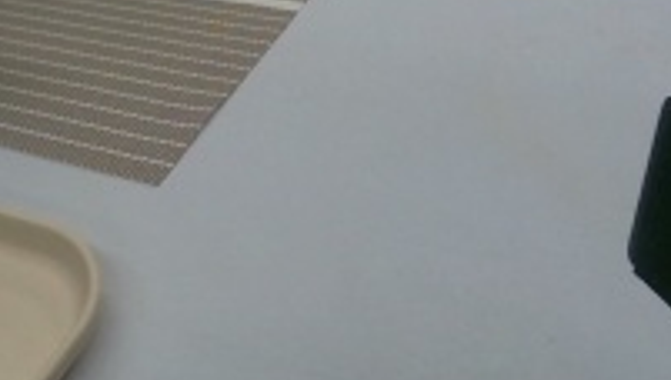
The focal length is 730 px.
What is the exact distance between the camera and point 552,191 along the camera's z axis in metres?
0.268

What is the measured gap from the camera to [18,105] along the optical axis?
0.297 metres

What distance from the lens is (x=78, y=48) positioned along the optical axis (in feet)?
1.103

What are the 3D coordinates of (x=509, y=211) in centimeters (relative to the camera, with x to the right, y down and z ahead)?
(5.7, 0.7, 25.8)

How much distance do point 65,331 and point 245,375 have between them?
0.053 meters

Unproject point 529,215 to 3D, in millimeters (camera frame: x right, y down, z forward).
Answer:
(63, 8, 258)

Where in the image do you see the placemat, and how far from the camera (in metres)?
(51, 25), 0.356 metres

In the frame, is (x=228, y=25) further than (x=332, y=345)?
Yes

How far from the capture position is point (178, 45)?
0.343 m

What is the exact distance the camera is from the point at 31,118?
290mm

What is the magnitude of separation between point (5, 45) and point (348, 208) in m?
0.203

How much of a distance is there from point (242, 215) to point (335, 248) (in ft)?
0.115

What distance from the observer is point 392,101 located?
309mm

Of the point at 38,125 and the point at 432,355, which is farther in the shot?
the point at 38,125

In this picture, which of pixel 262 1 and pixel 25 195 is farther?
pixel 262 1

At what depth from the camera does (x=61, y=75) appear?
0.318 meters

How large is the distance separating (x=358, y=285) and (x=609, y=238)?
0.084m

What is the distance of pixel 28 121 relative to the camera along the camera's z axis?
0.289 metres
